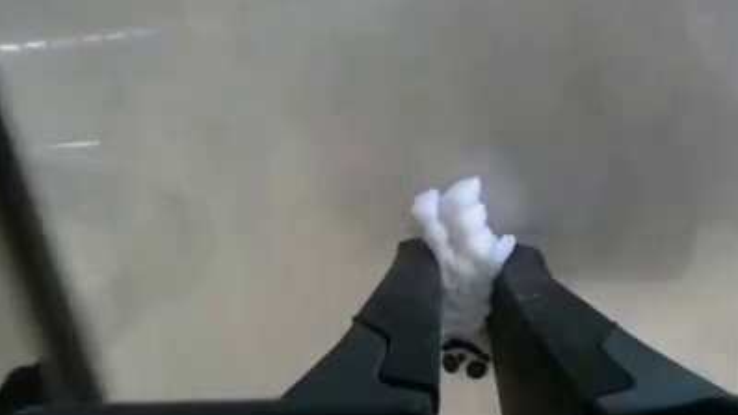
Q1. The point at (79, 166) is further than the small white trinket @ (463, 235) by how much?
A1. 1.1in

Q2. What depth does the camera see the point at (138, 389) at?
A2. 5.7in

Q3. What's the spatial distance between the point at (324, 110) and the small white trinket @ (463, 235)?
A3. 1.3in

Q4. Under 10in from the camera, the point at (324, 110)? (Y/N)
A4. Y

Q5. How far is the point at (521, 263) from me, looking through this camera?
A5. 3.8in

